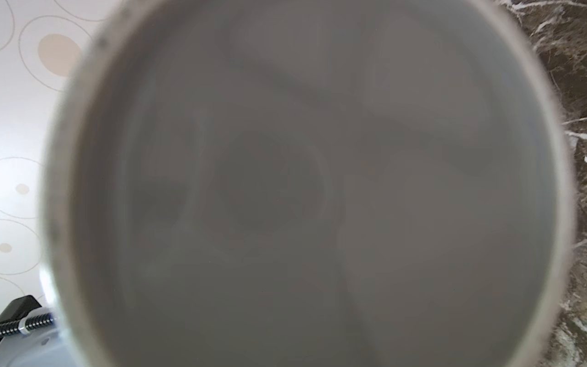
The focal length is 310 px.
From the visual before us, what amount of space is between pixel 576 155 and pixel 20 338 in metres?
0.532

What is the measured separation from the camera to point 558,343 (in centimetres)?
23.8

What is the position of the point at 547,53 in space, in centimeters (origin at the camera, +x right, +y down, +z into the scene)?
(30.8, -14.8, 33.6)

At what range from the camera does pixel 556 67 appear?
31.9cm

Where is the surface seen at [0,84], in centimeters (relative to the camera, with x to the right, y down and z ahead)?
(-43.7, -14.0, 52.2)

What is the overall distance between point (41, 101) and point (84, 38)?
0.383ft

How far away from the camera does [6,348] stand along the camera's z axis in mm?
289

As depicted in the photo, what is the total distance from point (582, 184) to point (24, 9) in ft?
2.427

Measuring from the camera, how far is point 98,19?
51.5 centimetres

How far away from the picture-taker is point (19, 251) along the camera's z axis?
609 mm

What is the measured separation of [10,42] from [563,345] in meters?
0.768

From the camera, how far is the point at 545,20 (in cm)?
35.2

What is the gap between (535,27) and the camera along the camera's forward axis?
362mm

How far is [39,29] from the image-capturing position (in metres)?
0.507

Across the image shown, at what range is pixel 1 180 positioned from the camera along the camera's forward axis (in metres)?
0.565

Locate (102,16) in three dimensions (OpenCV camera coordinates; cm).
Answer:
(-29.0, -24.2, 51.4)
